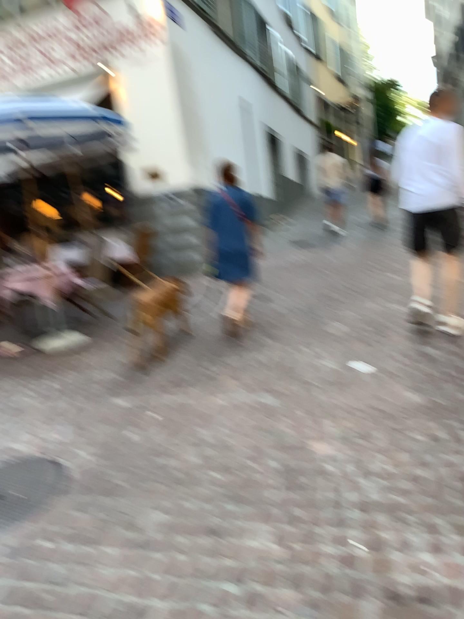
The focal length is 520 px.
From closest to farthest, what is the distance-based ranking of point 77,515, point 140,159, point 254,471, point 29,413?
point 77,515
point 254,471
point 29,413
point 140,159

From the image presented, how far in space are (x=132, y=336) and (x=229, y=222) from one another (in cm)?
131

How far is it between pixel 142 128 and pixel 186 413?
2551mm

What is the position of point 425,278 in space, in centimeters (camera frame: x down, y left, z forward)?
(-19, -153, 405)

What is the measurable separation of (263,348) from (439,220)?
1.68m

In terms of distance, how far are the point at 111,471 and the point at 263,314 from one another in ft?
7.58

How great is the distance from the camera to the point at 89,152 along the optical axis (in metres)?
4.23

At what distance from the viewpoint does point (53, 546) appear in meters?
2.11

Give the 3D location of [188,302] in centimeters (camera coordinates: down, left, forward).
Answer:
(0, 41, 496)

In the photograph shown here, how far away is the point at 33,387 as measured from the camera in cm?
376

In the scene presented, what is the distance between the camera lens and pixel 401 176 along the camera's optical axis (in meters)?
3.91

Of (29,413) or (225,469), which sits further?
(29,413)

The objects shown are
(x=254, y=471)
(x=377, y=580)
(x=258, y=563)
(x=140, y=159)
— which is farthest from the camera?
(x=140, y=159)

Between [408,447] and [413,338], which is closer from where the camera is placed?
[408,447]

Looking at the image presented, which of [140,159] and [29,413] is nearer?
[29,413]

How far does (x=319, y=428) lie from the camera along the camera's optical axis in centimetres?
283

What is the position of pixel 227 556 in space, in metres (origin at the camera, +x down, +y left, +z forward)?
(0.96, 0.01, 1.96)

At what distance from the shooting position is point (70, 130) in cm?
404

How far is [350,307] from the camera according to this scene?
14.7ft

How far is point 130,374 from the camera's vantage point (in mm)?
3869

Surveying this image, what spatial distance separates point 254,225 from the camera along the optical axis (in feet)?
15.6

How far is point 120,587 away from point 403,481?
4.12 ft

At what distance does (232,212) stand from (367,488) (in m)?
2.89
